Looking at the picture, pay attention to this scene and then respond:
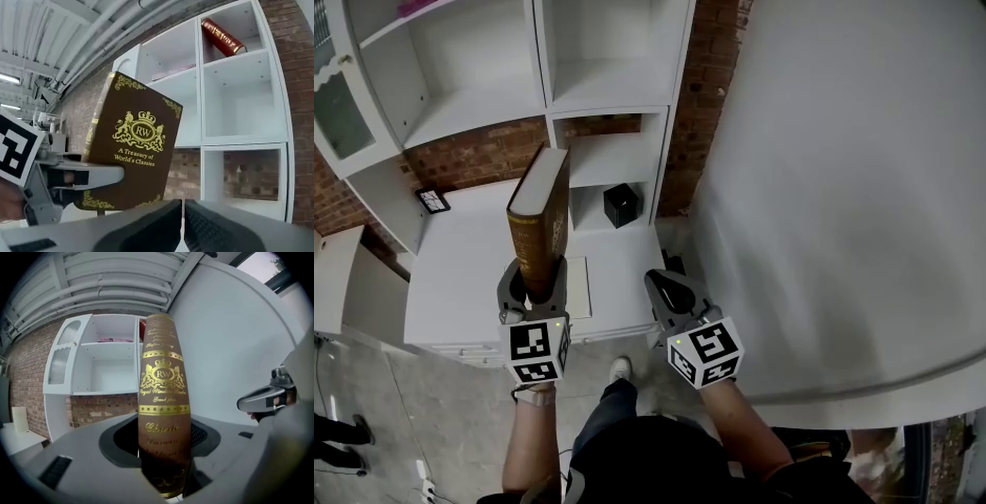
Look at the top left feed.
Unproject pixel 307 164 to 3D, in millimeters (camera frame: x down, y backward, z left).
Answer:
(173, -415, -670)

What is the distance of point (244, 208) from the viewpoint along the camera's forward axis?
0.429 meters

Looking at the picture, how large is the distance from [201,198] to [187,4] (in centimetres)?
155.3

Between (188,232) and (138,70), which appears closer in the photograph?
(188,232)

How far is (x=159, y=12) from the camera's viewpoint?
1262 millimetres

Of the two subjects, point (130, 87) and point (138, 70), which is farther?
point (138, 70)

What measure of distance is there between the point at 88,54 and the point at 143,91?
83.11 inches

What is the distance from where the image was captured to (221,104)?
0.674 m

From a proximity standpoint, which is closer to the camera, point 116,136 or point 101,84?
point 116,136

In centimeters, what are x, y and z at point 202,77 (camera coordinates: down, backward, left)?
(-19.5, -53.6, -17.5)

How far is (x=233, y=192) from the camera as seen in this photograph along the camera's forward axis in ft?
2.070

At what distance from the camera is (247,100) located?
23.79 inches

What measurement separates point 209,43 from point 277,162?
0.679 metres

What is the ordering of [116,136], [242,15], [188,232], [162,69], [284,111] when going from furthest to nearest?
[162,69] → [242,15] → [284,111] → [116,136] → [188,232]

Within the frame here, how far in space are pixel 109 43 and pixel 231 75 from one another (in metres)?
1.727

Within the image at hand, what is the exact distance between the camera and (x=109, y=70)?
185.8 cm

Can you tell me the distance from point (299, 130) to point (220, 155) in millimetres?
406

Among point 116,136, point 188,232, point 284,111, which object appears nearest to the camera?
point 188,232

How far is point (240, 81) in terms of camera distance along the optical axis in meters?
0.599

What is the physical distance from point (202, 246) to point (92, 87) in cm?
242.9

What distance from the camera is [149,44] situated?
0.847 m

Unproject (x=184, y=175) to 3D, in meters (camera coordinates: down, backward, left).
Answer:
(0.310, -0.855, -0.166)

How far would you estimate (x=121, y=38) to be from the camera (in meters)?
1.726
